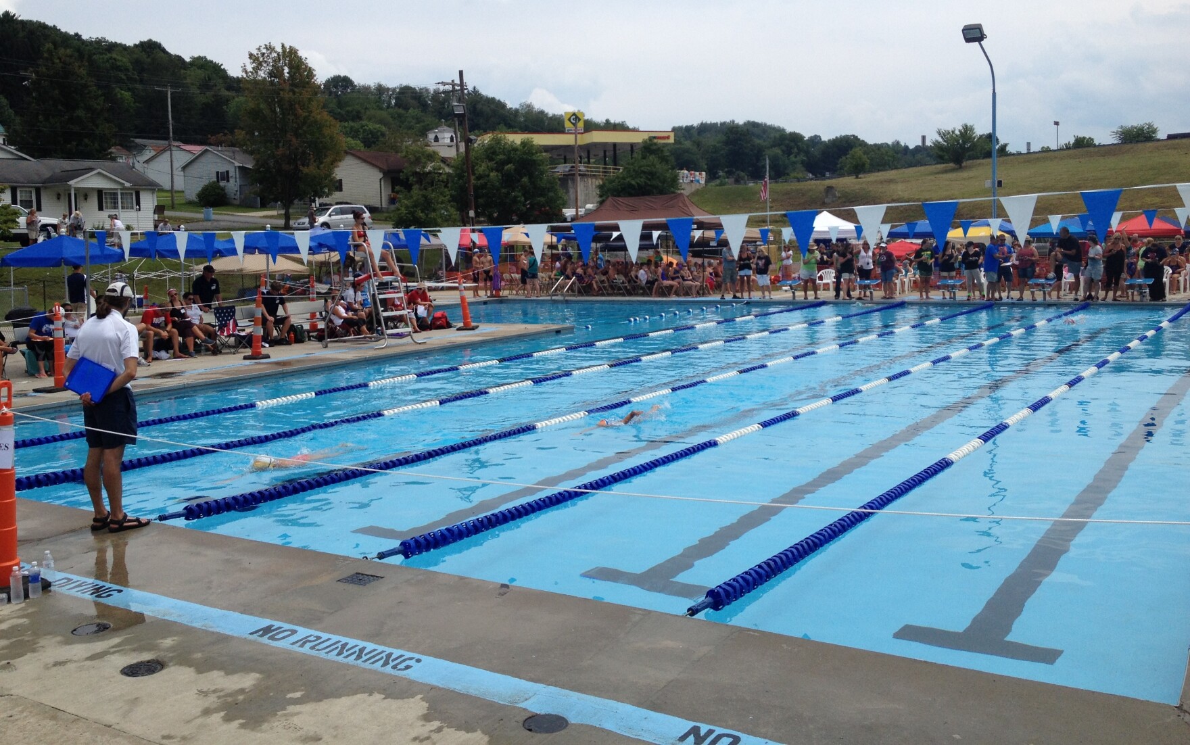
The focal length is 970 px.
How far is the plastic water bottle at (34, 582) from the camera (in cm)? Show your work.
Opposite edges: (34, 562), (35, 597)
True size: about 17.0 cm
Size in pixels = sqrt((35 - 34)^2 + (597 - 562)^2) = 35 px
Distance from the camera = focal length * true size / size in pixels = 970 * 17.0 / 35 = 471.1 cm
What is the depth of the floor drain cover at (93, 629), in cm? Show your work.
Opposite edges: (71, 632), (111, 625)
True size: about 17.8 cm
Size in pixels = sqrt((111 - 71)^2 + (632 - 625)^2) = 41 px
Distance from the camera = focal length * true size / size in pixels = 970 * 17.8 / 41 = 421.1 cm
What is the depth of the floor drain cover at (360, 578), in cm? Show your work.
Opposite edges: (336, 580), (383, 577)
True size: about 23.7 cm
Size in pixels = sqrt((383 - 336)^2 + (580 - 577)^2) = 47 px
Distance from the camera = focal length * true size / size in pixels = 970 * 23.7 / 47 = 489.1 cm
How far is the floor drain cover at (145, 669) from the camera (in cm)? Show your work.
Opposite edges: (120, 672), (164, 664)
True size: about 17.9 cm
Size in pixels = sqrt((164 - 120)^2 + (672 - 664)^2) = 45 px
Distance from the camera = focal length * true size / size in pixels = 970 * 17.9 / 45 = 385.8 cm
